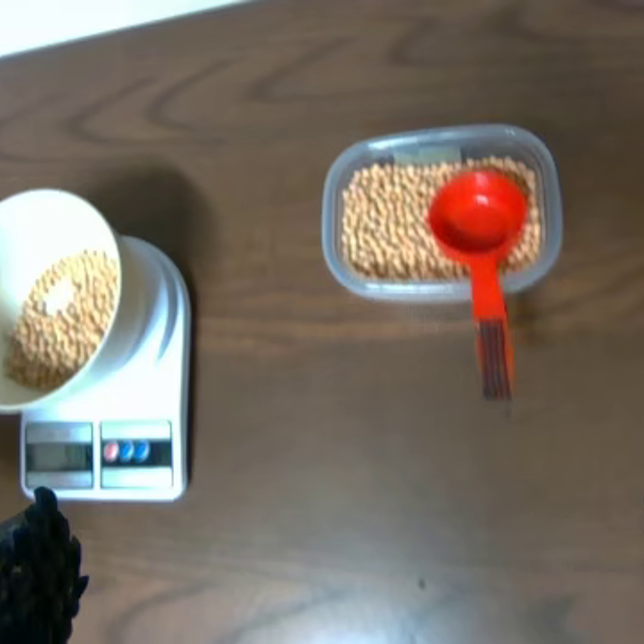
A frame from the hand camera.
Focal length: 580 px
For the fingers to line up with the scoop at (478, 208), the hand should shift nine centimetres to the right.
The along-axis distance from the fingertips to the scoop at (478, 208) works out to thirty-three centimetres.
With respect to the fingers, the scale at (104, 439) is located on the left.
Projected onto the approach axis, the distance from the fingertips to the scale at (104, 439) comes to thirty-two centimetres.
